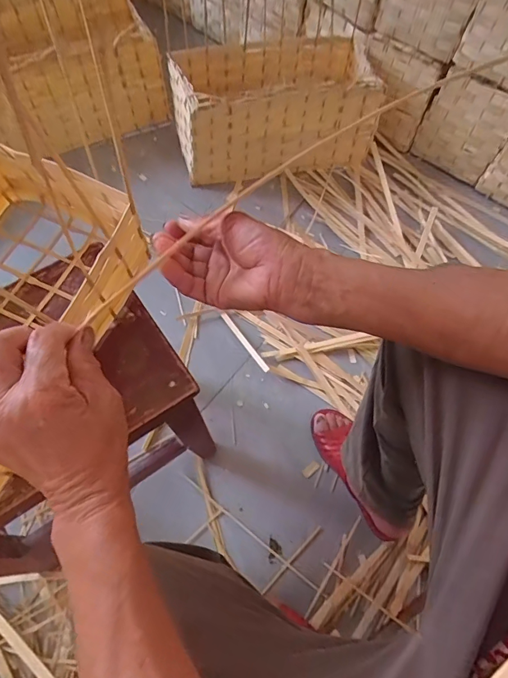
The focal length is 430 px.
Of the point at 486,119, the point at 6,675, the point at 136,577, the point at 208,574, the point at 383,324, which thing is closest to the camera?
the point at 136,577

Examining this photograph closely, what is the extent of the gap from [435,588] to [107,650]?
238 mm

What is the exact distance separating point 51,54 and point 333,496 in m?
1.05

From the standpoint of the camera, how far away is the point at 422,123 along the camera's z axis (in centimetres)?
98.1

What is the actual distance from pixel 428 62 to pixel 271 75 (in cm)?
35.9

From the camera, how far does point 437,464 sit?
0.35m

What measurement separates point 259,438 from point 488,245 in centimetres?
66.4

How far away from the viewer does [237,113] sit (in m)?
0.89

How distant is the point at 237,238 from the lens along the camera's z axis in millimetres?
346

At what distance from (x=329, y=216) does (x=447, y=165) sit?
0.32 m

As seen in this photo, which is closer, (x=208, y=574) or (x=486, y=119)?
(x=208, y=574)

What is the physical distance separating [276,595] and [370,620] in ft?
0.48

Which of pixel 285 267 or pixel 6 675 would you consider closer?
pixel 285 267

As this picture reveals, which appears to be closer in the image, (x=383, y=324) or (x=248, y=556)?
(x=383, y=324)

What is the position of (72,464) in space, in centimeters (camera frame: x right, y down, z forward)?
(-11.3, 7.8, 26.7)

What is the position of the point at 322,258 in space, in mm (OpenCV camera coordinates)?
(54, -63, 336)

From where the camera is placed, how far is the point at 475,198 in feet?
3.25

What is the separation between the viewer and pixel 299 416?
0.80 m

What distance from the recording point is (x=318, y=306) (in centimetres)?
32.8

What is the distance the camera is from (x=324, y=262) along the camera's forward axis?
0.33m

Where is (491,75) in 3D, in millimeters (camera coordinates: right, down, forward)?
(458, -507, 825)

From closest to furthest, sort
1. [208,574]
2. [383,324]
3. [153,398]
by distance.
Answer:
[383,324] < [208,574] < [153,398]

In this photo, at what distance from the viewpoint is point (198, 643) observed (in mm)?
305
